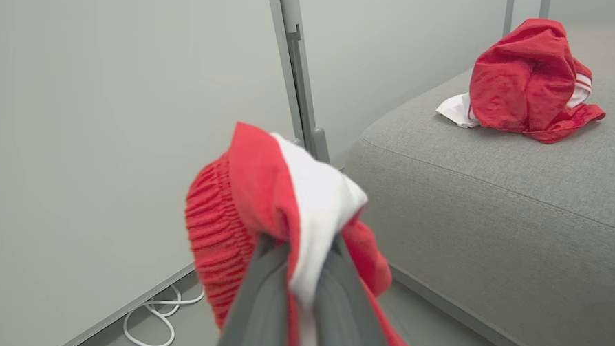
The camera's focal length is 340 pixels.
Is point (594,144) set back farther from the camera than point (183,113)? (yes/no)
no
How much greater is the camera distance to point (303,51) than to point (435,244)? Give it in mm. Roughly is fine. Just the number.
292
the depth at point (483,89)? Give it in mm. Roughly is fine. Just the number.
468
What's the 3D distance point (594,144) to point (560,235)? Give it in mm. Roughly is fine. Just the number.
137
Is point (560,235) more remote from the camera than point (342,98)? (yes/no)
no
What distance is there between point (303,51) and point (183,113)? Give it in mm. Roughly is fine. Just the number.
314
